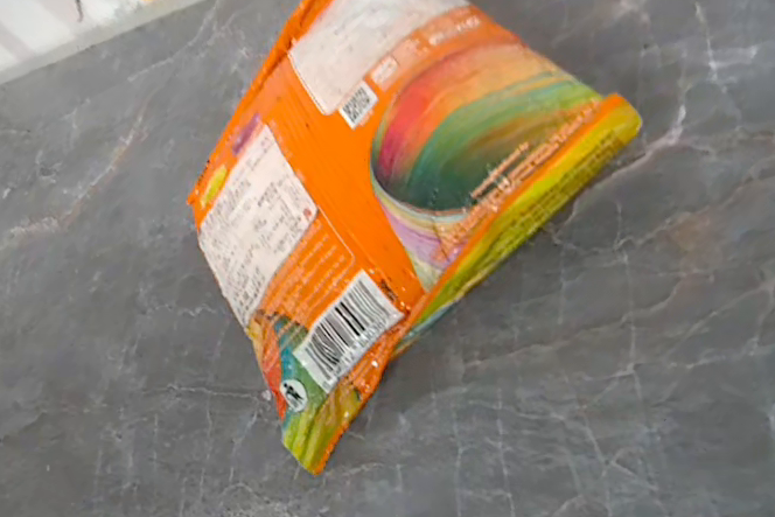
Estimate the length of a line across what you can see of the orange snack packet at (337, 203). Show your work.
Physical size ~ 11.6 cm
Edges: (235, 312), (502, 28)
Size in the image = sqrt((502 - 235)**2 + (312 - 28)**2) = 390 px
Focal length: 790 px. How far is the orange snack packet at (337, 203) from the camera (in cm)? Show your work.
Depth = focal length * physical size / size in the image = 790 * 11.6 / 390 = 23.5 cm
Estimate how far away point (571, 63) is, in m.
0.24
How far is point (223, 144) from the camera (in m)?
0.32
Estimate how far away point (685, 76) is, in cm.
21.7
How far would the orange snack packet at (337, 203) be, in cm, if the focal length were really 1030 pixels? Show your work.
Depth = focal length * physical size / size in the image = 1030 * 11.6 / 390 = 30.6 cm
